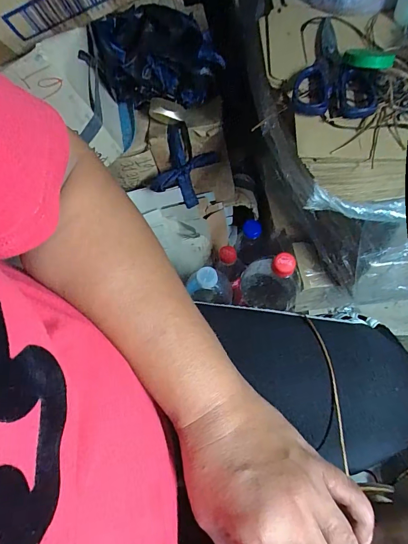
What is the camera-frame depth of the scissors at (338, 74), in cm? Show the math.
Edge pixels: (330, 18), (330, 116)
Physical size parallel to the image plane ≈ 11.0 cm
Apparent size = 116 - 18 = 98 px
Focal length ≈ 360 px
Depth = focal length · physical size / apparent size = 360 · 11.0 / 98 = 40.4 cm
